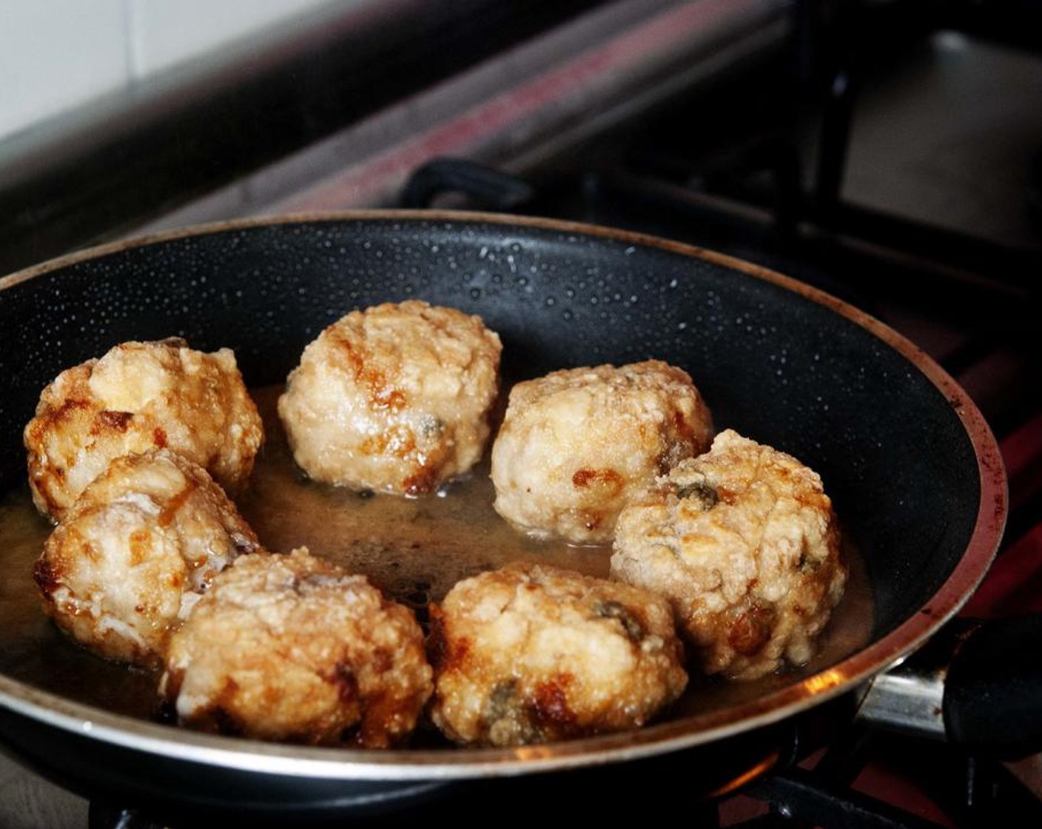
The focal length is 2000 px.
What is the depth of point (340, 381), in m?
0.557
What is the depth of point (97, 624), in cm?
49.5
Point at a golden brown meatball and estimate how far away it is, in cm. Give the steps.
Position in the image: (299, 657)
Opposite edges: (170, 642), (431, 671)
Size in pixels = √((431 - 170)² + (671 - 642)²) = 263 px
True size ≈ 6.0 cm
Distance from the camera = focal length × true size / size in pixels = 2000 × 6.0 / 263 = 45.6 cm
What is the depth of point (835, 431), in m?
0.586
